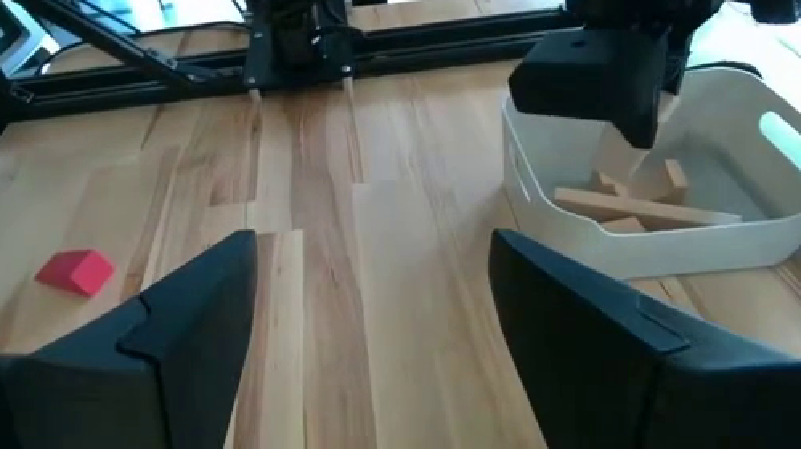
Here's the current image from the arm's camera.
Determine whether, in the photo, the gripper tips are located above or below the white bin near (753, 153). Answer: Below
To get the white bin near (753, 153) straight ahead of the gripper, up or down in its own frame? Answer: Down
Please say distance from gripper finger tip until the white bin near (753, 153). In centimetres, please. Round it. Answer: Around 43 centimeters
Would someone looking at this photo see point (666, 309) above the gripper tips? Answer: No
